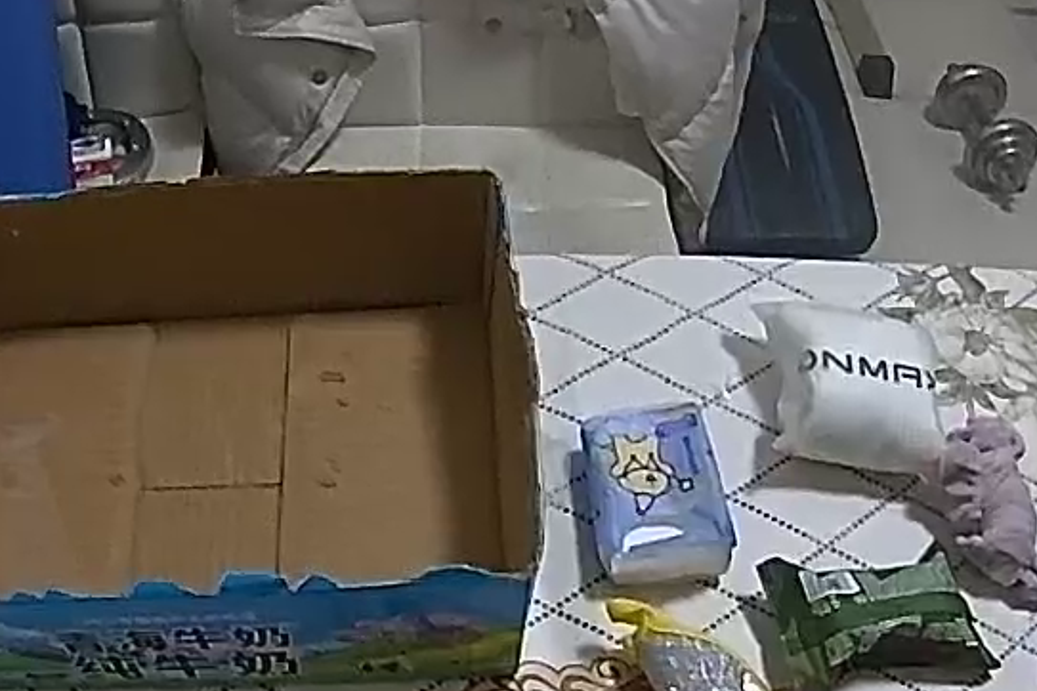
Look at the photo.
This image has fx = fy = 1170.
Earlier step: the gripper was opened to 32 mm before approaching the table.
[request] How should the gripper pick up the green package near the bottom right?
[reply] Grip it gently around its middle, since the soft wrapper could crumple or tear.
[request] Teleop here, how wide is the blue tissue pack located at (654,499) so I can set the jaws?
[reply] 0.08 m.
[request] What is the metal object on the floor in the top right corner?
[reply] It is a silver dumbbell.
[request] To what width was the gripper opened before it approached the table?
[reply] 32 mm
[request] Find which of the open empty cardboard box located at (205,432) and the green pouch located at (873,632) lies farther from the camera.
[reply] The open empty cardboard box.
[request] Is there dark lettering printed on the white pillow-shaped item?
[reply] Yes, there is.
